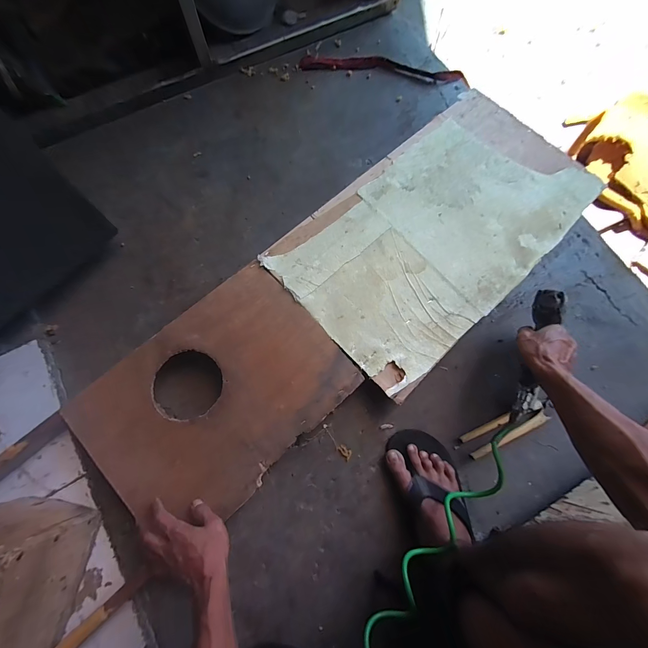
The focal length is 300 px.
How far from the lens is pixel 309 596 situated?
1.687ft

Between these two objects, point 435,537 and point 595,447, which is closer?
point 595,447

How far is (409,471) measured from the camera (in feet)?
1.780

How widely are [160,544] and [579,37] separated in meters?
1.880

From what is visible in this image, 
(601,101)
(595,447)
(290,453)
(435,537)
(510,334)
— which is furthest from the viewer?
(601,101)

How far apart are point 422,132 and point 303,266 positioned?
45.1 cm

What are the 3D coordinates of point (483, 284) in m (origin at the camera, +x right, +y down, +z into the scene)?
(0.327, -0.081, 0.617)

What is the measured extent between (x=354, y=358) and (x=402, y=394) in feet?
0.354

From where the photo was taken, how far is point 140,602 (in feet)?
1.639

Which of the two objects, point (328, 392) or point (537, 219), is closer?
point (328, 392)

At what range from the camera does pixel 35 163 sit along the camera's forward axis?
541 millimetres

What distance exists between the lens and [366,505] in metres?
0.554

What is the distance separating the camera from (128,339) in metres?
0.623

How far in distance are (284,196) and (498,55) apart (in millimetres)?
1000

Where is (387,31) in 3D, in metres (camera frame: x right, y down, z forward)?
(0.184, -0.851, 0.877)

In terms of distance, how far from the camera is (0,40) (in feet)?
2.092

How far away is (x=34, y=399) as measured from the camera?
574 mm

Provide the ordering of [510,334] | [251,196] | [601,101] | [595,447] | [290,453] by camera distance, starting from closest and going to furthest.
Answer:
1. [595,447]
2. [290,453]
3. [510,334]
4. [251,196]
5. [601,101]

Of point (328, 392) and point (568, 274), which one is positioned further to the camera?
point (568, 274)

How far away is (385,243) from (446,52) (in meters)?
0.939

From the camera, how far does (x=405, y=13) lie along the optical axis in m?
1.073

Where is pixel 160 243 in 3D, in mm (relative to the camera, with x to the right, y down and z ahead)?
(-372, -182, 686)

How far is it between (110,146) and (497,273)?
0.958 m
